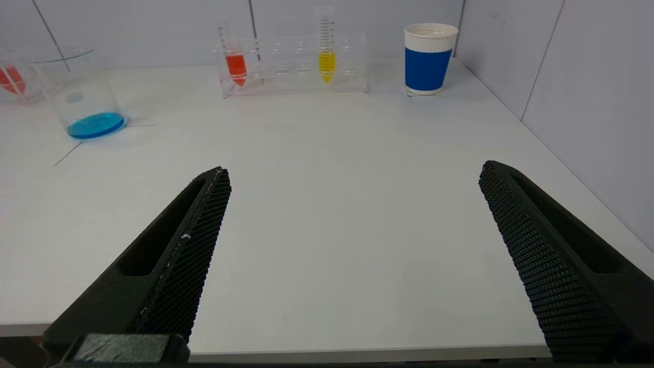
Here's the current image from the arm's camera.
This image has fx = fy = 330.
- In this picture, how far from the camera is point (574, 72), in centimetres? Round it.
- roughly 35 cm
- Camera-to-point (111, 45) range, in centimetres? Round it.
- roughly 66 cm
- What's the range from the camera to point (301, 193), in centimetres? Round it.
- roughly 34 cm
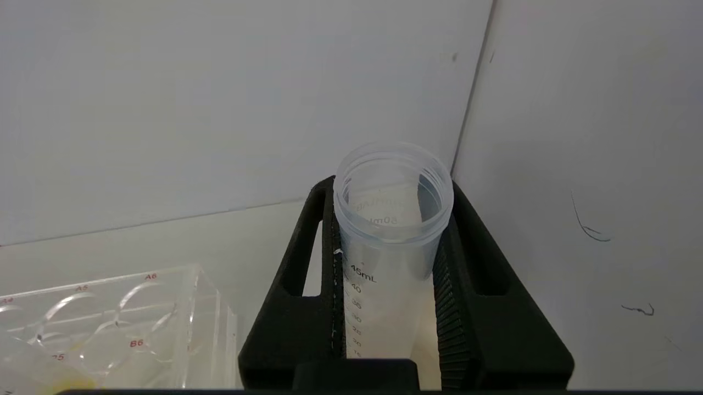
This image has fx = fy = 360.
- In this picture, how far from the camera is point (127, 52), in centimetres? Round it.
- roughly 20 cm
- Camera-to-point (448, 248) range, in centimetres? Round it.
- roughly 10 cm
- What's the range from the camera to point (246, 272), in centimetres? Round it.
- roughly 28 cm
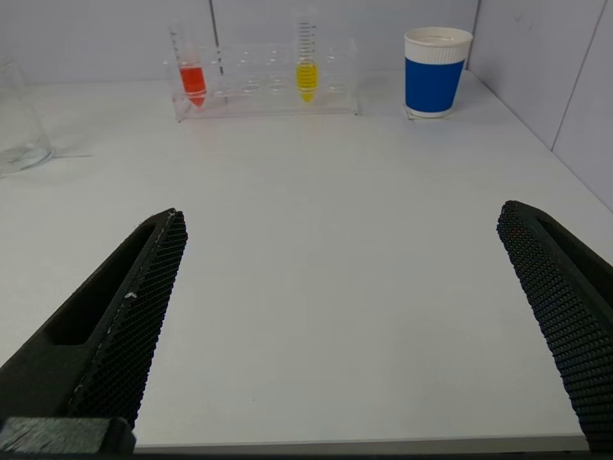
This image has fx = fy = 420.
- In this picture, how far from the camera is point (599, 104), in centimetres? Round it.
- roughly 37 cm
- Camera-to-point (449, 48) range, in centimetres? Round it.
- roughly 46 cm
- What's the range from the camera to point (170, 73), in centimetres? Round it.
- roughly 52 cm
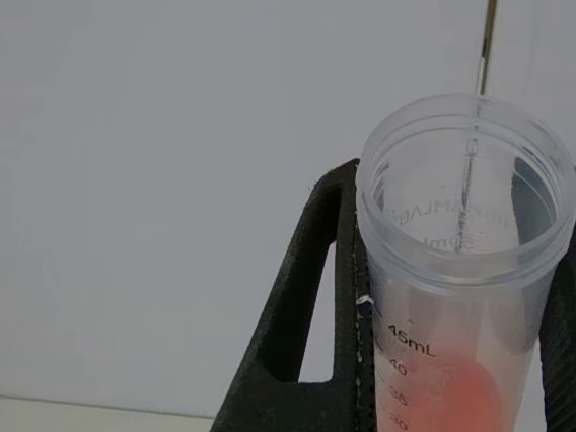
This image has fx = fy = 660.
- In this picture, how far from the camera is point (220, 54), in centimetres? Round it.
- roughly 30 cm
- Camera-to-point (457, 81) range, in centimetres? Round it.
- roughly 28 cm
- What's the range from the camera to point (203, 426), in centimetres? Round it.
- roughly 47 cm
